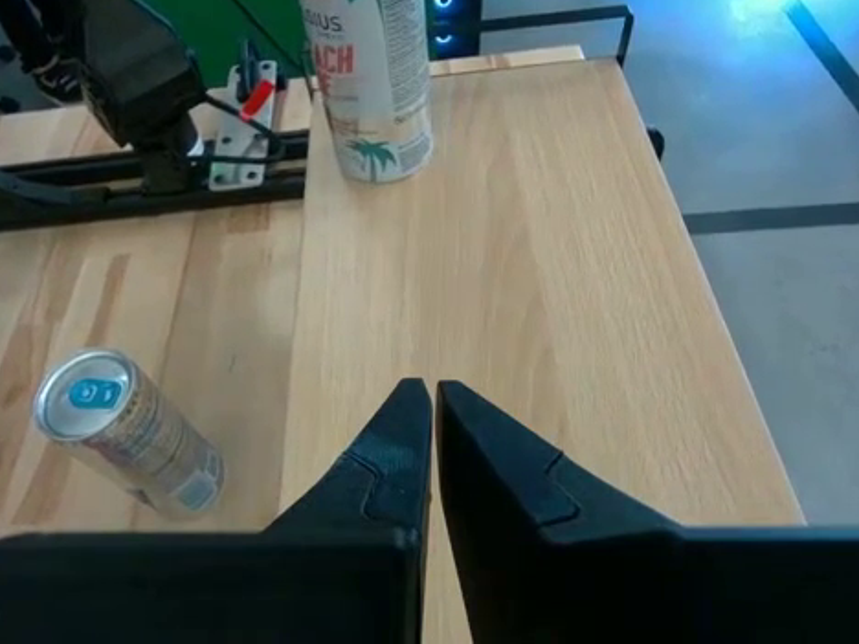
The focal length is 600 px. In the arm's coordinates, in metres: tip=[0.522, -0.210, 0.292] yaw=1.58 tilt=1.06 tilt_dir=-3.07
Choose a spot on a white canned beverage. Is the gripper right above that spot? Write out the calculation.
White canned beverage: at (373, 76)
Where the gripper would land: (455, 604)
Error right in the image ≈ -0.023 m
Error up in the image ≈ 0.215 m
Image right, in the arm's axes = (cos(yaw), sin(yaw)) = (cos(1.58), sin(1.58)) = (-0.009, 1.000)
Image up, in the arm's axes = (-sin(yaw), cos(yaw)) = (-1.000, -0.009)
Move = error right × image right + error up × image up = -0.023 × (-0.009, 1.000) + 0.215 × (-1.000, -0.009) = (-0.215, -0.025) m
New position = tip + move = (0.522, -0.210) + (-0.215, -0.025) = (0.307, -0.235) m
Length of the move = √((-0.215)² + (-0.025)²) = 0.216 m
Lined up (within 0.02 m)? 0.216 ≥ 0.02, so no
